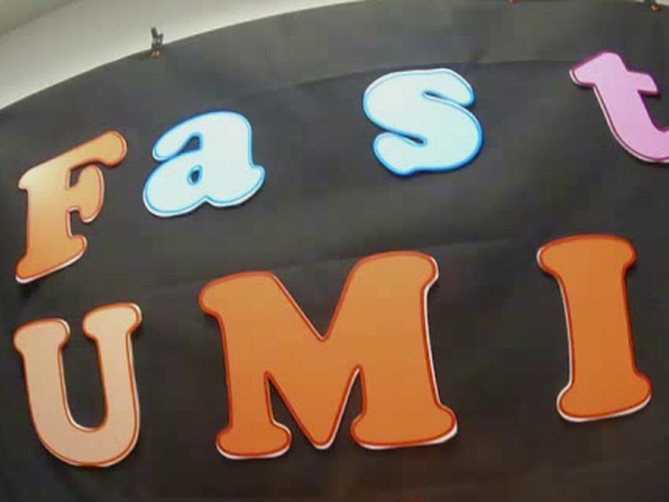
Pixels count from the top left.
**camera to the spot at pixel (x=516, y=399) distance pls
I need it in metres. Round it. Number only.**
0.68

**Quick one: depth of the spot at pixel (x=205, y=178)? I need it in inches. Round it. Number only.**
36

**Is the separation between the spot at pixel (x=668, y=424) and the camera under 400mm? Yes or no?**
No.

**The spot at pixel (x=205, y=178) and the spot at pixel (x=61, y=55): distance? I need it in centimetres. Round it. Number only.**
98

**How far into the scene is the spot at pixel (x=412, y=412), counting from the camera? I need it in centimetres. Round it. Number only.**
70

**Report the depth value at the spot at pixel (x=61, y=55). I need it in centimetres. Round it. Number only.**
135

